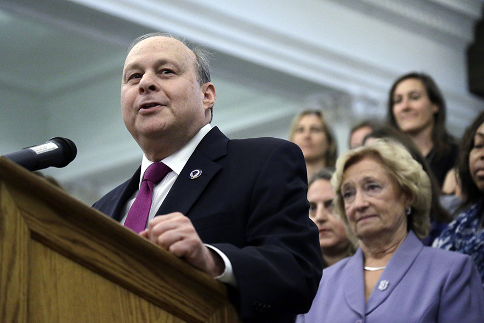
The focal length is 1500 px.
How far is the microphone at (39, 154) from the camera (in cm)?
344.1
